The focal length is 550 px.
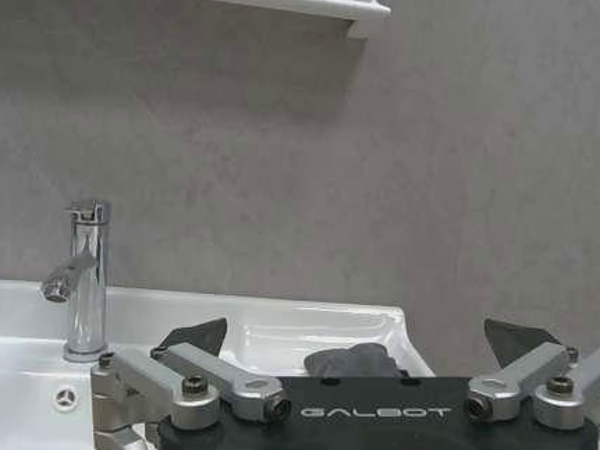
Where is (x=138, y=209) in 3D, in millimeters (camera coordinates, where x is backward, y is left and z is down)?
(-714, 209, -20)

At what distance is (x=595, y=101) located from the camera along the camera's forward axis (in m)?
0.744

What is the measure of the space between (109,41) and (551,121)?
1.988 feet

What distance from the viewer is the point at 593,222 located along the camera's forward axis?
0.768 meters

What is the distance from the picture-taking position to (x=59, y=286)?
1.767 ft

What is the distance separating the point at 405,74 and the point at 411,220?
200 mm

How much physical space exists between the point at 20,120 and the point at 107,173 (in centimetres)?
12.3

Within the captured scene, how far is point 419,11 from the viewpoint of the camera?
709 mm

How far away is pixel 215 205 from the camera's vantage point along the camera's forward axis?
2.366ft

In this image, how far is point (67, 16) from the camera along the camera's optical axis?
0.676m

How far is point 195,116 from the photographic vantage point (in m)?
0.704

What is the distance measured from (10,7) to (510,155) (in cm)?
67.7

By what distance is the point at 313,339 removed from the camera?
706mm

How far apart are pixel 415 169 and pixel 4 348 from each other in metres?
0.561

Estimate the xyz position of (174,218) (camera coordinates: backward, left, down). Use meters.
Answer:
(-0.719, 0.163, -0.010)

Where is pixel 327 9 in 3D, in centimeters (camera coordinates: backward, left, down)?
(-59.9, -3.1, -24.3)

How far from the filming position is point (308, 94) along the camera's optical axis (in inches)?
28.02

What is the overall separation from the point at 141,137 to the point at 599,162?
0.640 meters
